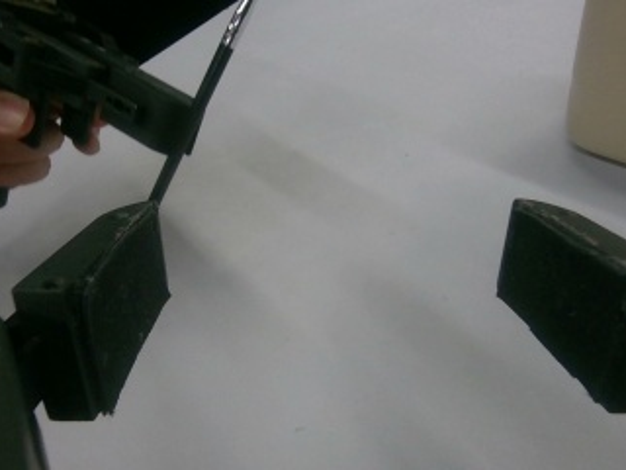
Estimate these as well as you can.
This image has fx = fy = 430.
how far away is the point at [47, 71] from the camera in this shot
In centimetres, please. 16.6 centimetres
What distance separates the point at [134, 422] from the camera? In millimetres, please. 207 millimetres
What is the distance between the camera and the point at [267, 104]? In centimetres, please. 36.0 centimetres
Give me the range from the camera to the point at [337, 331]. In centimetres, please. 20.7 centimetres
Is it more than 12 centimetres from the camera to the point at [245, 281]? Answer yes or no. Yes
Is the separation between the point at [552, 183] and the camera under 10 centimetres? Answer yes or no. No
